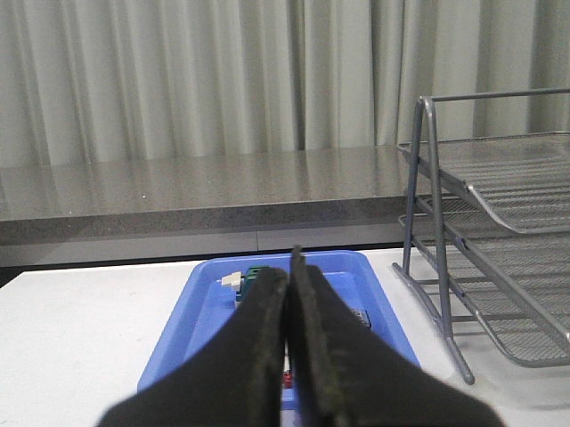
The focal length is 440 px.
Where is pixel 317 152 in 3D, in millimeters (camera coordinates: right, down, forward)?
(91, -117, 1243)

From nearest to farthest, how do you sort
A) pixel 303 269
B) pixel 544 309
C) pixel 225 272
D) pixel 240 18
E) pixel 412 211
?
pixel 303 269 → pixel 544 309 → pixel 412 211 → pixel 225 272 → pixel 240 18

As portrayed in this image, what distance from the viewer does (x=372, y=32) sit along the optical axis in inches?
48.29

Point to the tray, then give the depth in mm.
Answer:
[192,330], 539 mm

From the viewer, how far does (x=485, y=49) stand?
125.1 cm

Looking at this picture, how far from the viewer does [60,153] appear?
130.9cm

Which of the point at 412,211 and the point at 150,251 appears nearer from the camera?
the point at 412,211

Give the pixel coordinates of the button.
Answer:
(287, 382)

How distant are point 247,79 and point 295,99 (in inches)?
5.85

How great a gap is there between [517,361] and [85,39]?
1.283 m

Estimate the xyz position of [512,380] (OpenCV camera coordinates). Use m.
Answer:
(0.217, 0.178, 0.421)

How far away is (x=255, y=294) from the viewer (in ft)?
0.336

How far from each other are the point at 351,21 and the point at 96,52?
28.57 inches

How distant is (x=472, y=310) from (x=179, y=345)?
0.310 m

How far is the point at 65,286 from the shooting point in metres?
0.700

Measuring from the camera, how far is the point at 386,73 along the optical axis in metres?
1.244

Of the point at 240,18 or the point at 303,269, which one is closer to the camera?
the point at 303,269

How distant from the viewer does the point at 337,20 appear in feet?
3.953

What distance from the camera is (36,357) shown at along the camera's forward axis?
1.696 ft
